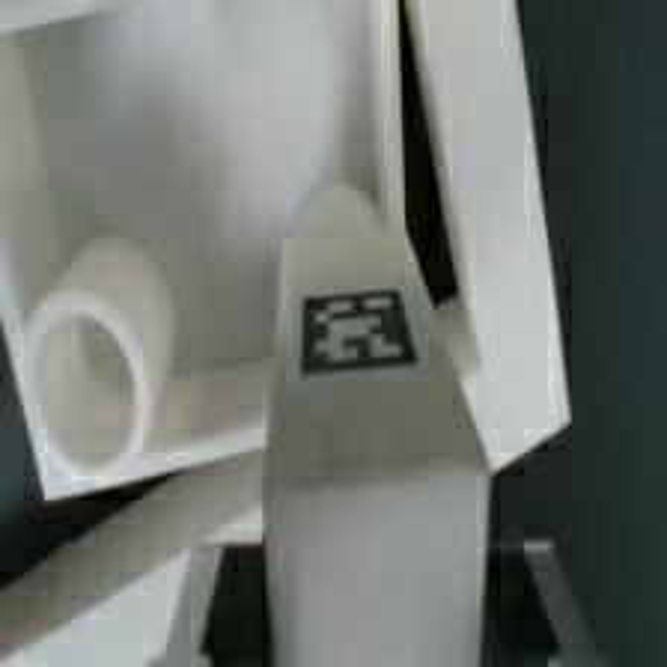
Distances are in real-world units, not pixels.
Straight-line distance, pixel (463, 55) to pixel (468, 239): 0.026 meters.
In the real scene, pixel (254, 471) and pixel (212, 332) are separated by 0.031 meters, point to point.
The camera depth at pixel (463, 55) is 0.110 meters.
Going straight from pixel (480, 144) to pixel (540, 206) covers 0.018 meters.
Measured from the camera, the closer of pixel (254, 471) and pixel (468, 239) is pixel (468, 239).
The camera is separated from pixel (629, 445) by 0.169 meters.
